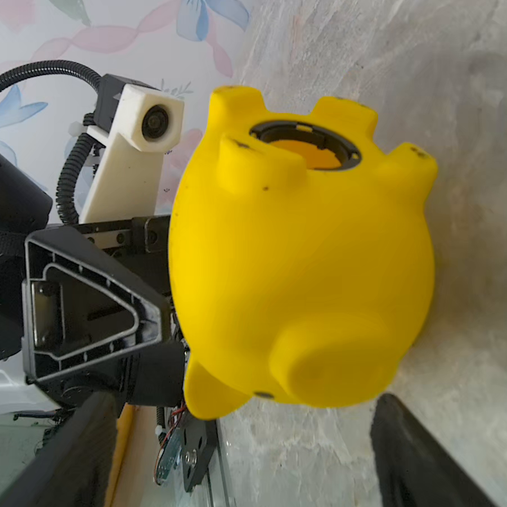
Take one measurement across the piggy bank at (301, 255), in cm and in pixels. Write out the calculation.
Actual size: about 8.7 cm
Edges: (297, 402), (305, 116)
Apparent size = sqrt((305 - 297)^2 + (402 - 116)^2) = 286 px
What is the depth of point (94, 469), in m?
0.082
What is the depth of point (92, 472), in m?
0.082
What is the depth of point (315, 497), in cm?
18.8
